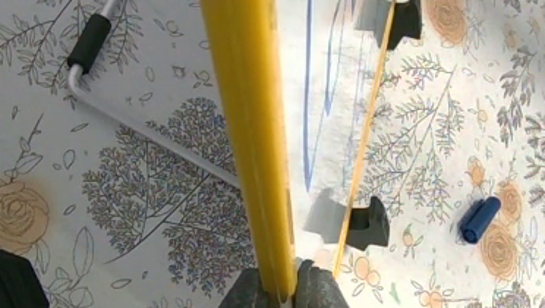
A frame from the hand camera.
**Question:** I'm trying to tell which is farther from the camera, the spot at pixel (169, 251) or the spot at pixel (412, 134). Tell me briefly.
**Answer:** The spot at pixel (412, 134) is the farther one.

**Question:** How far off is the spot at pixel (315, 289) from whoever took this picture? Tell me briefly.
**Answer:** The camera is 11.9 centimeters from the spot at pixel (315, 289).

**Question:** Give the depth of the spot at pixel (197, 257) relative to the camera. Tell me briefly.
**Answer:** Roughly 29.0 centimeters.

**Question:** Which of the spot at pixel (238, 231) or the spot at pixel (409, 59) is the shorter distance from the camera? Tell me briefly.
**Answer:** The spot at pixel (238, 231), I think.

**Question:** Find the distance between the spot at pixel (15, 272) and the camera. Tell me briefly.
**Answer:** The spot at pixel (15, 272) sits about 19.5 centimeters away.

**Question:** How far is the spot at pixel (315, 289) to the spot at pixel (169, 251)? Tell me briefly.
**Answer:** approx 17.4 centimeters

